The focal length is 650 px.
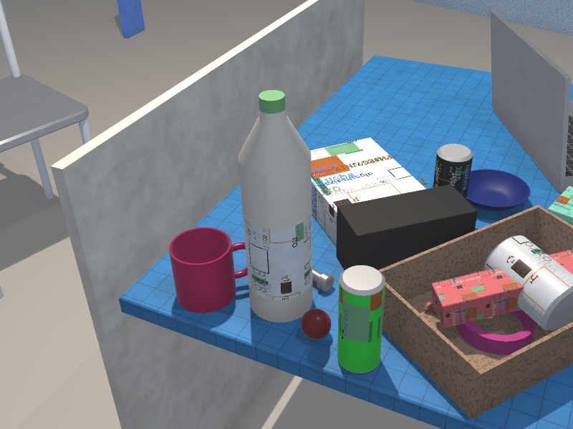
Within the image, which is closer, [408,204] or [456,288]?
[456,288]

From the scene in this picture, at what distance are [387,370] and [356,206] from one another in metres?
0.246

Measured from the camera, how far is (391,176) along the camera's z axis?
1.063m

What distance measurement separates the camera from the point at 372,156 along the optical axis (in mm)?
1121

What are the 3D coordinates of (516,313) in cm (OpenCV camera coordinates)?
(30.5, 13.2, 87.0)

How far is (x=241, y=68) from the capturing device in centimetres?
116.6

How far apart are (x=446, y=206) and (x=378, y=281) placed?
24.4 cm

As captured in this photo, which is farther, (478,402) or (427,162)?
(427,162)

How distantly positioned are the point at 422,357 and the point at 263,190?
28.1 centimetres

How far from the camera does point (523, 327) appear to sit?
0.858m

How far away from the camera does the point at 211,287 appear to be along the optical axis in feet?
2.890

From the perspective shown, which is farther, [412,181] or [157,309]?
[412,181]

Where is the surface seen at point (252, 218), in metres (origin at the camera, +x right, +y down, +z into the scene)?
(-0.042, 0.005, 0.800)

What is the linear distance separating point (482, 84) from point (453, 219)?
0.706 metres

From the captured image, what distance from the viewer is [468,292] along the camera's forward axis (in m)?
0.816

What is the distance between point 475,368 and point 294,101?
82.5 cm

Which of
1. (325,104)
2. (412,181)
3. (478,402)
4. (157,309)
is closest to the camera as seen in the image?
(478,402)

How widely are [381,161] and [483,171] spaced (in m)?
0.186

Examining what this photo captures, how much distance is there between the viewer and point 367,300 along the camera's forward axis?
2.405 ft

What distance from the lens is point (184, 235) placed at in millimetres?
917

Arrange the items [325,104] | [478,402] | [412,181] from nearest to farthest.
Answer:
[478,402] → [412,181] → [325,104]

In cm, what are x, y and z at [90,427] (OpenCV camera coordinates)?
(-45.2, 49.4, 151.1)

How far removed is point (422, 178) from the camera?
3.847ft
